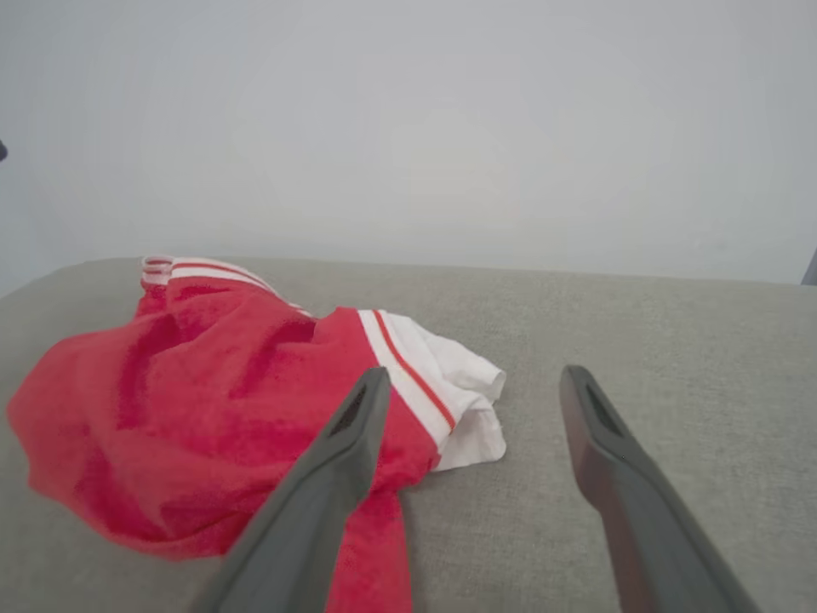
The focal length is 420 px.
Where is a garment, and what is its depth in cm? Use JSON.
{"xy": [172, 407], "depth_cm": 18.9}
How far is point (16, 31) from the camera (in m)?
0.517
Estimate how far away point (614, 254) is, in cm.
55.0
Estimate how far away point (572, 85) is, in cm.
44.4
